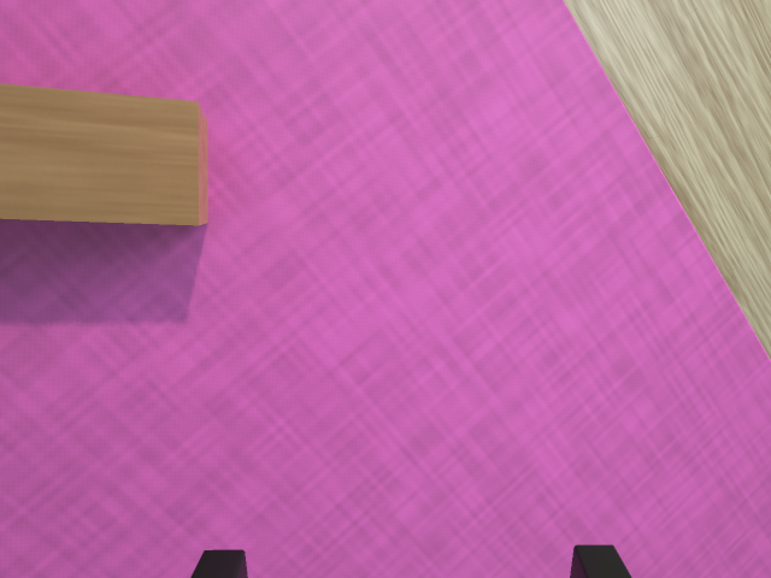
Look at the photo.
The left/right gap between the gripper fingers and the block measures 3.6 inches left.
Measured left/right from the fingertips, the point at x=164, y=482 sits 3.3 inches left.
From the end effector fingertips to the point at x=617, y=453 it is 6.0 inches.
